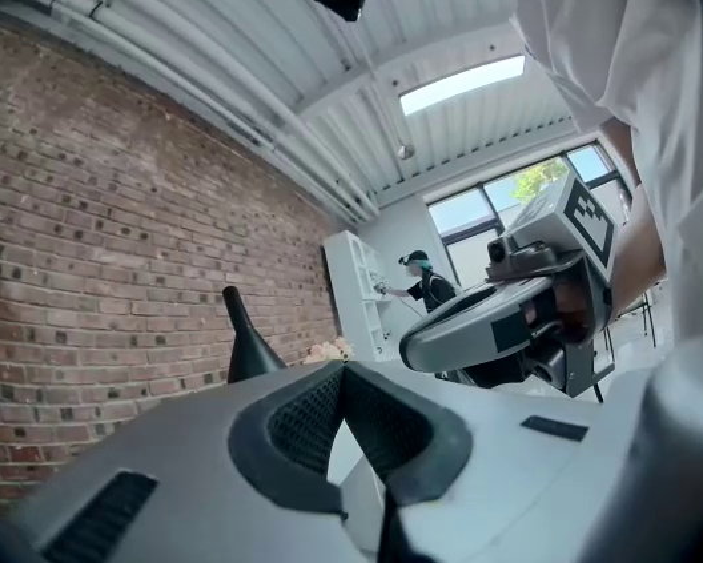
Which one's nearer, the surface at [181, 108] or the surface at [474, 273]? surface at [181, 108]
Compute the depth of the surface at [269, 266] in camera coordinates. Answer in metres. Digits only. 1.27
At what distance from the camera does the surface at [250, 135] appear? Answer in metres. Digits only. 1.20
